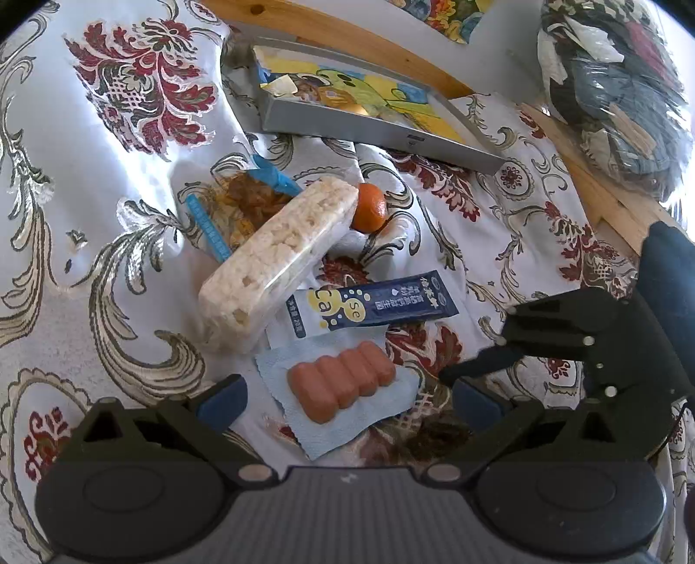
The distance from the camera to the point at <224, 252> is eighteen centimetres.
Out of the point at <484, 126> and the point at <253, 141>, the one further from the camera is the point at <484, 126>.
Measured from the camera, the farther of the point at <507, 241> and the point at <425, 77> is the point at <425, 77>.
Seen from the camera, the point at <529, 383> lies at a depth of twenty-four centimetres.
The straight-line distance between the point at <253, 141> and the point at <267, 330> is nineteen centimetres.
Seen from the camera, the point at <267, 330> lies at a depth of eighteen centimetres.
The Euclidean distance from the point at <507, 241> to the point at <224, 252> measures thirty-three centimetres.
